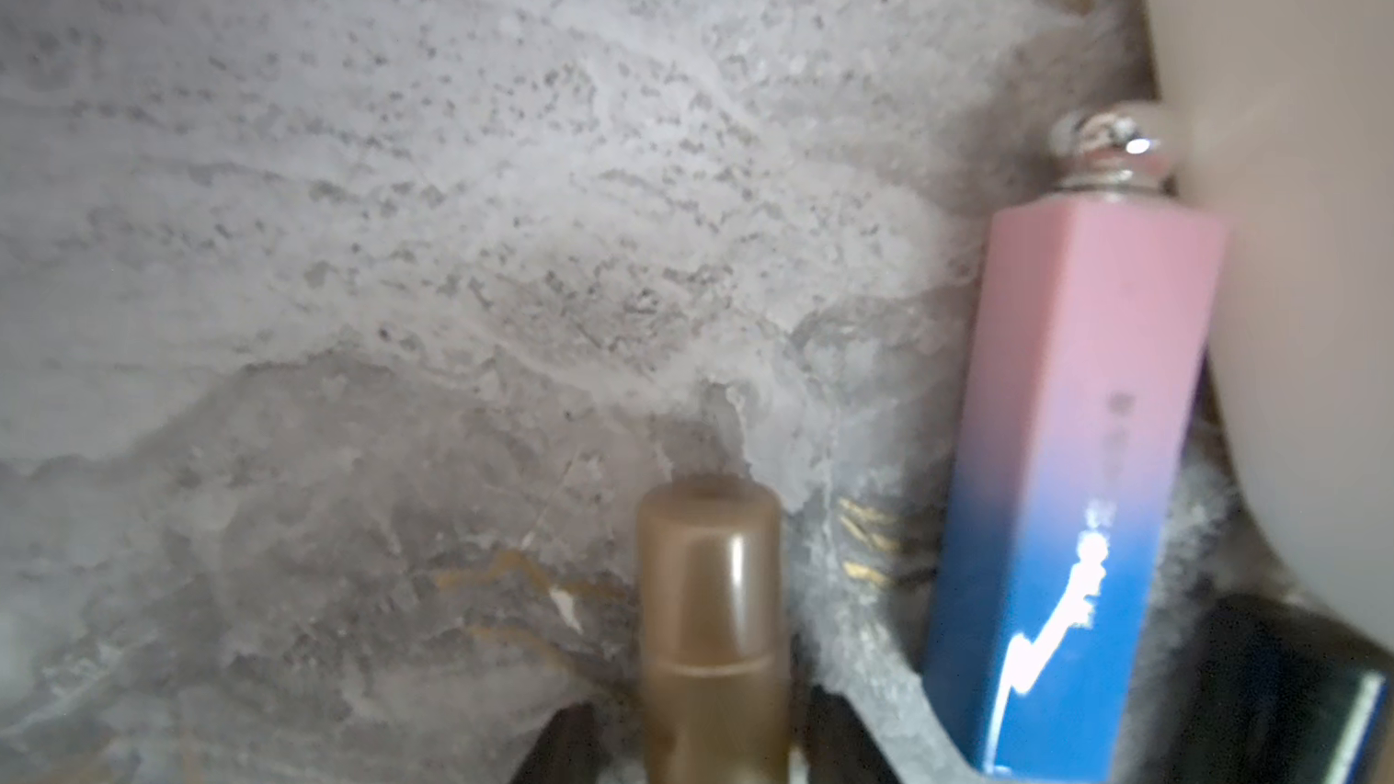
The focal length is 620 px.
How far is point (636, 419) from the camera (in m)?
0.09
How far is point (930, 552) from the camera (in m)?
0.09
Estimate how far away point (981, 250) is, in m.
0.09
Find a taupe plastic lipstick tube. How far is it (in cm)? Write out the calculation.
Location: (706, 574)
Edges: (639, 696), (792, 693)
Span in pixels = √((792 - 639)² + (696 - 693)²) = 153 px
Actual span ≈ 2.0 cm
Distance from the camera = focal length · actual span / span in pixels = 620 · 2.0 / 153 = 8.1 cm
